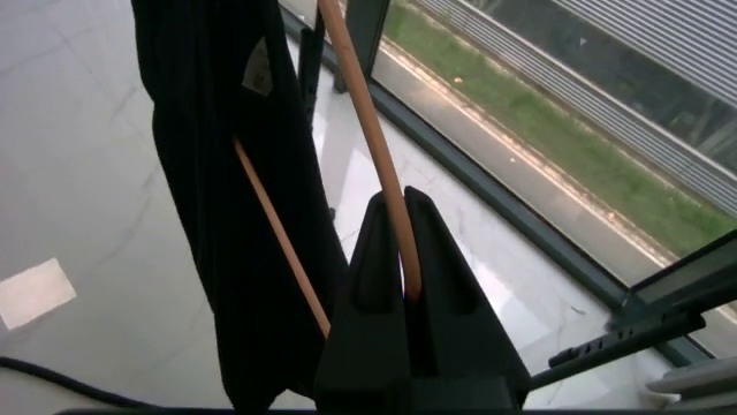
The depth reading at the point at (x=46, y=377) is 0.750 m.
